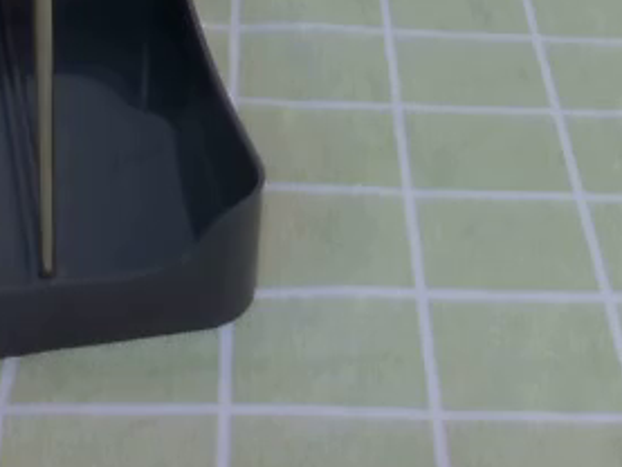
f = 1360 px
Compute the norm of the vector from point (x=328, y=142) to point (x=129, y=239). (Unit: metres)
roughly 0.071 m

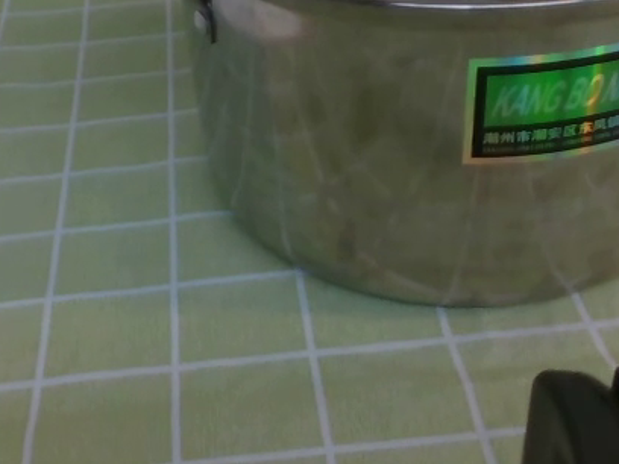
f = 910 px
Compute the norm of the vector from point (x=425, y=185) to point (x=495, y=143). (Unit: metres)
roughly 0.028 m

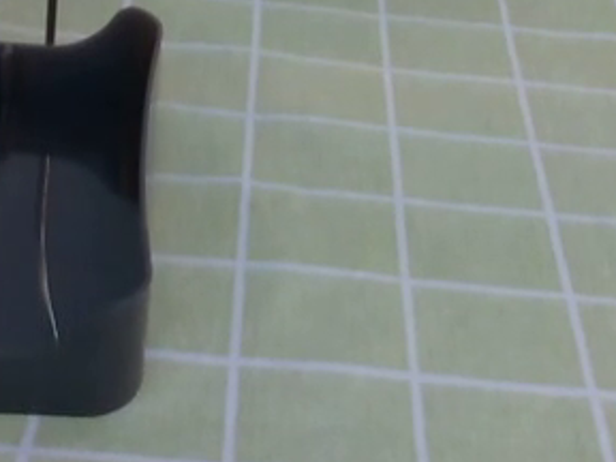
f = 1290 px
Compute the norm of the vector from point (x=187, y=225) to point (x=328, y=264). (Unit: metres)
roughly 0.045 m

